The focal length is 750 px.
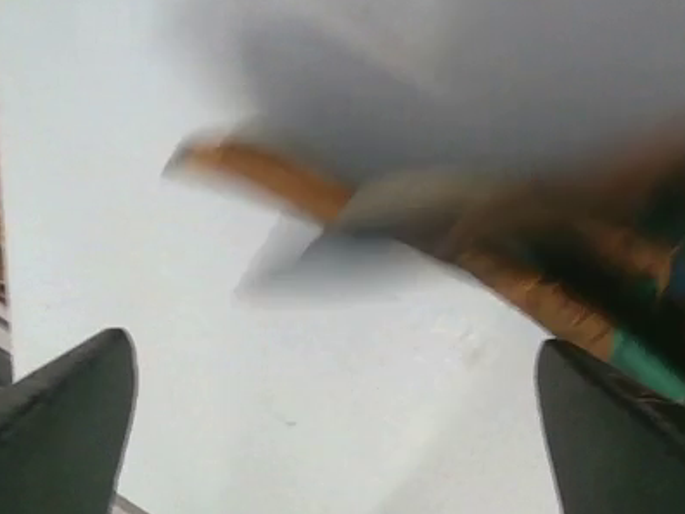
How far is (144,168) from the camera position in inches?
8.86

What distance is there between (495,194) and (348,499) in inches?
6.51

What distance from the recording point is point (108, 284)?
273 mm

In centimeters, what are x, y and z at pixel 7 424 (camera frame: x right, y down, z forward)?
(-4.4, 2.2, 9.6)

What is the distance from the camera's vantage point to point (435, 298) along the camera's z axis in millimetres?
205

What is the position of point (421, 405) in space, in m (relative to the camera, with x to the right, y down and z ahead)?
(0.025, 0.047, 0.237)

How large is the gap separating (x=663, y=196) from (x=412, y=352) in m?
0.091

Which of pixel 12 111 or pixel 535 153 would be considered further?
pixel 12 111

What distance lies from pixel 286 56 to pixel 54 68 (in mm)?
80

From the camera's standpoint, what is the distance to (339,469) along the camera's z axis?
28.1cm

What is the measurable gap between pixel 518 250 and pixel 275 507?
201 millimetres

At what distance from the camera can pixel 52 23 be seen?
0.673 feet

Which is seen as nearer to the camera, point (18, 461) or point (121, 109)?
point (18, 461)

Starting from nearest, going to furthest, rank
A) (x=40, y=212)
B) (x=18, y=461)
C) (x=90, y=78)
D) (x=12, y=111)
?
(x=18, y=461) < (x=90, y=78) < (x=12, y=111) < (x=40, y=212)

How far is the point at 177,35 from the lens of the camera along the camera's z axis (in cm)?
18.8

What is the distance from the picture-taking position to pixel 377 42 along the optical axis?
0.165 m

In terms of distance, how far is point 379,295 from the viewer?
0.702 feet

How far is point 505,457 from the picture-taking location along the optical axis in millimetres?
233

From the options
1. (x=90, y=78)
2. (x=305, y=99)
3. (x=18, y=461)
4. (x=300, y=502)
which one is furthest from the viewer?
(x=300, y=502)

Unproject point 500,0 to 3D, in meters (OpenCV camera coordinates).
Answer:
(0.031, -0.051, 0.148)

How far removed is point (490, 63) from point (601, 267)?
0.051 meters
